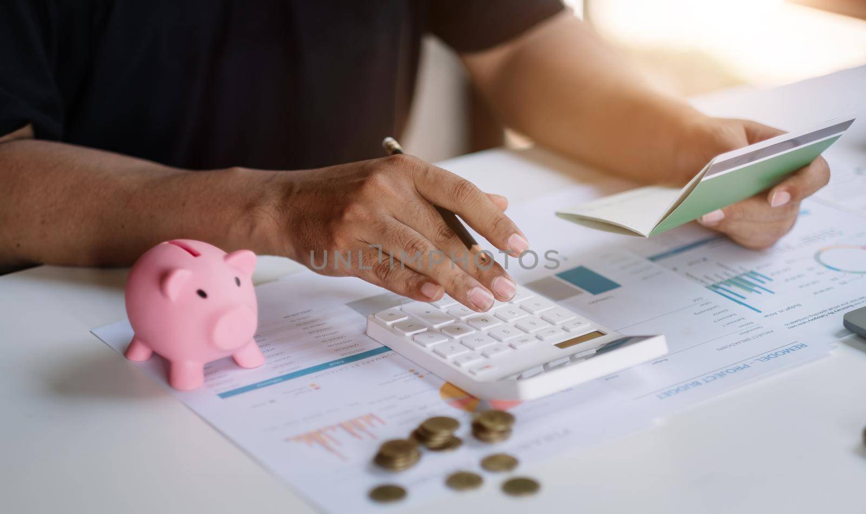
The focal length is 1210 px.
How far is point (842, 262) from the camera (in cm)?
80.1
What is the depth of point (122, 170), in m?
0.822
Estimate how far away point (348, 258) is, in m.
0.740
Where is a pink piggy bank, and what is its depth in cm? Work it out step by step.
Pixel: (192, 308)
Edge pixels: (166, 242), (203, 381)
Span in pixels = sqrt((203 - 166)^2 + (381 - 242)^2) = 144 px
Real span ≈ 7.6 cm
Depth = focal length * real span / span in pixels = 1210 * 7.6 / 144 = 63.9 cm
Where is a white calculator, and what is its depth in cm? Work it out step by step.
Pixel: (510, 344)
Edge pixels: (367, 334), (666, 352)
Span in pixels = sqrt((666 - 367)^2 + (352 - 334)^2) = 300 px
Real span ≈ 16.7 cm
Depth = focal length * real span / span in pixels = 1210 * 16.7 / 300 = 67.4 cm
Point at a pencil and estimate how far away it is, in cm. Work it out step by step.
Pixel: (444, 212)
Edge pixels: (385, 138), (487, 263)
Span in pixels = sqrt((487 - 385)^2 + (263 - 138)^2) = 161 px
Real span ≈ 9.9 cm
Depth = focal length * real span / span in pixels = 1210 * 9.9 / 161 = 74.4 cm
